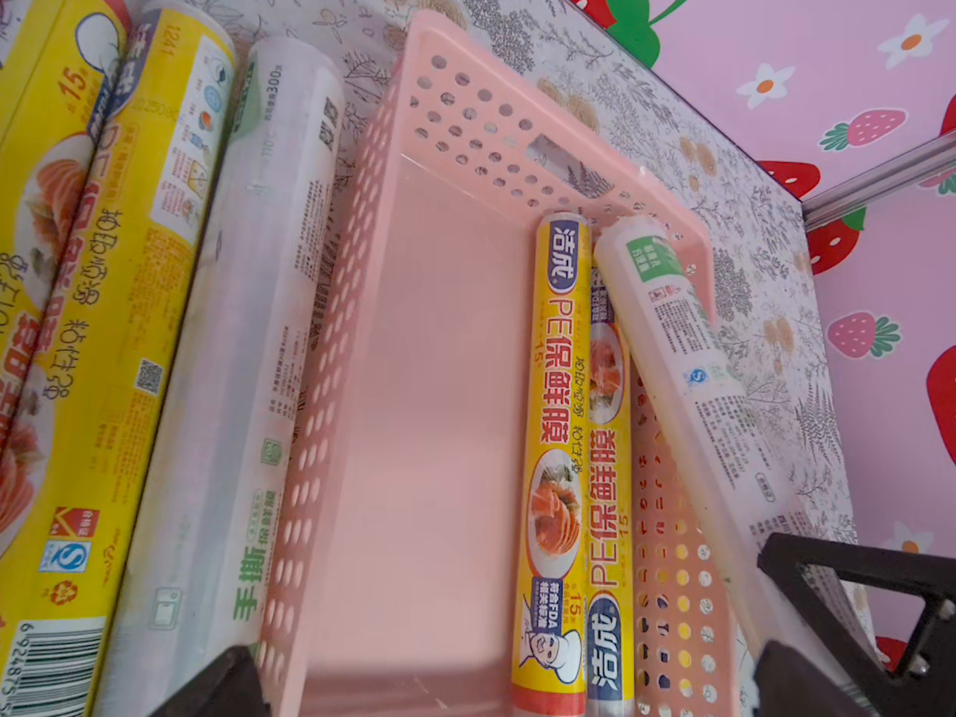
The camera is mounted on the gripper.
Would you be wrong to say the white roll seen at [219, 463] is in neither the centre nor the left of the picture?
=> yes
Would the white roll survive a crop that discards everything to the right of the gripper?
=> yes
